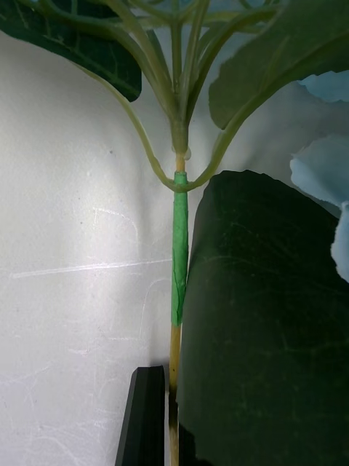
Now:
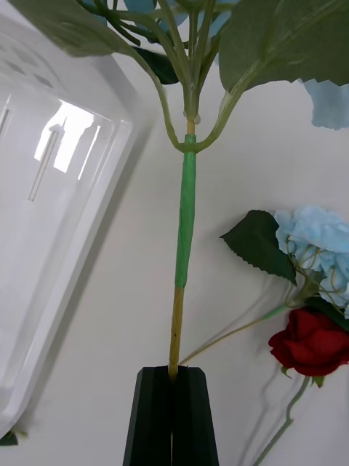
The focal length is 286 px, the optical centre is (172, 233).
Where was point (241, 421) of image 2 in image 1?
out of view
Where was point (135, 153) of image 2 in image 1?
out of view
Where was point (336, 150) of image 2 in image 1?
out of view
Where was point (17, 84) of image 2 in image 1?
out of view
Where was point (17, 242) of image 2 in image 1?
out of view
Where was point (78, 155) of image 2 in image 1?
out of view
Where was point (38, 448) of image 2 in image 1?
out of view
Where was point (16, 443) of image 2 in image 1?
out of view
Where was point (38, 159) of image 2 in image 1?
out of view
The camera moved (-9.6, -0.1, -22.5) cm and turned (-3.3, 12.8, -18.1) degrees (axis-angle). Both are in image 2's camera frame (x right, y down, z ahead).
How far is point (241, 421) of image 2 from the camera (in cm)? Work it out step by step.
Same point in image 1: out of view, so can't triangulate
Depth by eye ≈ 36.6 cm
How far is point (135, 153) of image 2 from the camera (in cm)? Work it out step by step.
Same point in image 1: out of view, so can't triangulate
Depth by eye ≈ 30.0 cm
